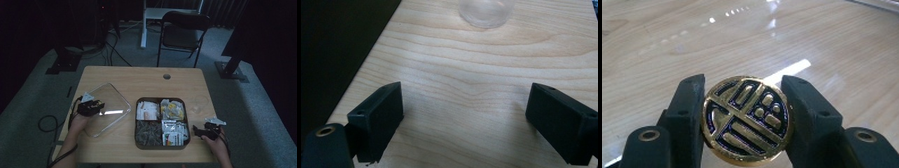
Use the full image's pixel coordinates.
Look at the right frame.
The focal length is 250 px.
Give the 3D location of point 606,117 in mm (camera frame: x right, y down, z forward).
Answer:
(-91, 21, 144)

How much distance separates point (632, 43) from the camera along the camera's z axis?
0.594 ft

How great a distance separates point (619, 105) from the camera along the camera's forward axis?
0.492 ft

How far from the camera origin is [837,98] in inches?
7.02

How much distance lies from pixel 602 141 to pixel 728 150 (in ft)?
0.303

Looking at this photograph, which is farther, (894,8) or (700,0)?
(894,8)

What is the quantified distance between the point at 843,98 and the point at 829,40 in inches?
2.20

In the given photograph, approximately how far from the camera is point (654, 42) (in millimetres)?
185

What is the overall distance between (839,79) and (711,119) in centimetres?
12.5

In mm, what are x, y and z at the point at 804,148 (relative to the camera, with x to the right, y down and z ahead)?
(17, 21, 83)

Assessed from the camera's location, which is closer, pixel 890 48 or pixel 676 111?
pixel 676 111

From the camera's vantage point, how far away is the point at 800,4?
0.234 meters

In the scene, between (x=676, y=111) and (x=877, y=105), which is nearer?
(x=676, y=111)

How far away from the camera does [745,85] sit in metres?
0.101

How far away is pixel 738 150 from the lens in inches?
3.54

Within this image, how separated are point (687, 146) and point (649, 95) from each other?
96mm

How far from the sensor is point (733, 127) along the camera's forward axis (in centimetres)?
9.4
